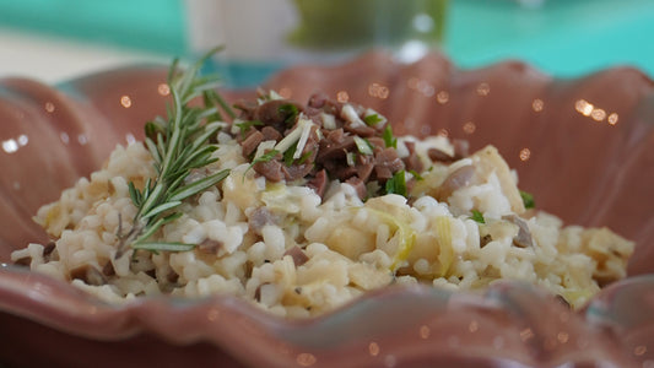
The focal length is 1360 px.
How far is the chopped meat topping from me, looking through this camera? ~422 millimetres.
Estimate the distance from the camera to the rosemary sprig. ~425 millimetres.
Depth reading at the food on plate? ~398 millimetres.
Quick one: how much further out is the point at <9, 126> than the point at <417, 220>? ~80 millimetres.
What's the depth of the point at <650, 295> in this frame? ~345 millimetres.
